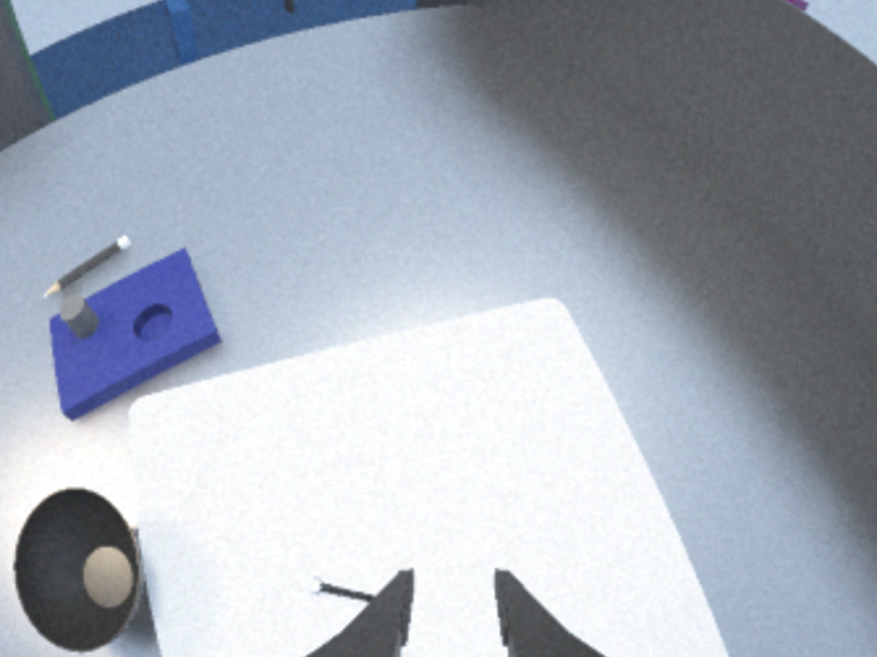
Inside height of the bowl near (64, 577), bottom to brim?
1.6 inches
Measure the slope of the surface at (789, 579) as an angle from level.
0 deg
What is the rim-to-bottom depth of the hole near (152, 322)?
0.5 inches
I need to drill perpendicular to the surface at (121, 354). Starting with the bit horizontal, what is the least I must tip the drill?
90 deg
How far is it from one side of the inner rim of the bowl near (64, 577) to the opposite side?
3.6 inches
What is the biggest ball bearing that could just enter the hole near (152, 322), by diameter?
1.3 inches
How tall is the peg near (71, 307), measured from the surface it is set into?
1.0 inches
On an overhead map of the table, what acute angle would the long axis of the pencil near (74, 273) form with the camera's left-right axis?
41 deg
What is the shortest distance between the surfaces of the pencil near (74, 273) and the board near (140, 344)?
1.6 inches
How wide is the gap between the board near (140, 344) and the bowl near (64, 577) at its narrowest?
3.0 inches
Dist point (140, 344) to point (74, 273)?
5.0 inches
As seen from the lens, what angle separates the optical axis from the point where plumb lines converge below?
34 deg
